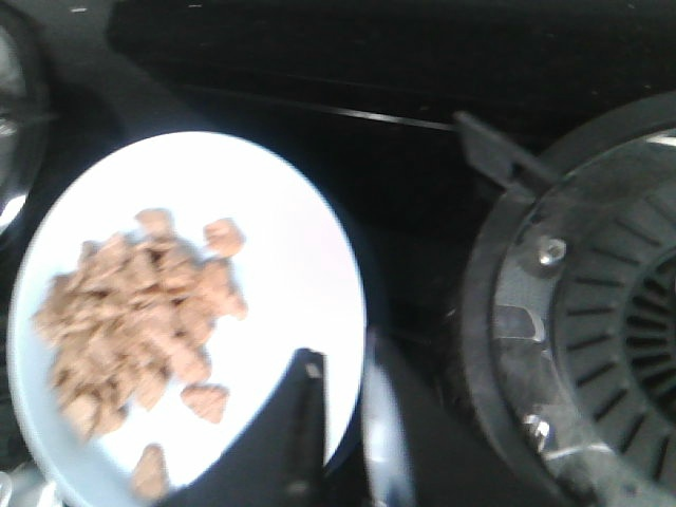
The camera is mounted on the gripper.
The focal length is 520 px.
Taking depth into account, what's the distance between point 63,19 and the plate at 286,211? A rough figure will do. Write numbers in words.
twenty centimetres
Depth estimate for point 229,326, please. A rough figure will do. Write numbers in words.
twenty-five centimetres
Between point 560,490 and the plate at 286,211, which is nearer the lens?
point 560,490
How far back from the lens is point 17,423? A rough figure will do. Write numbers in words.
twenty-eight centimetres
Say whether point 63,19 is located less than 20 centimetres from the camera that shot this.
no
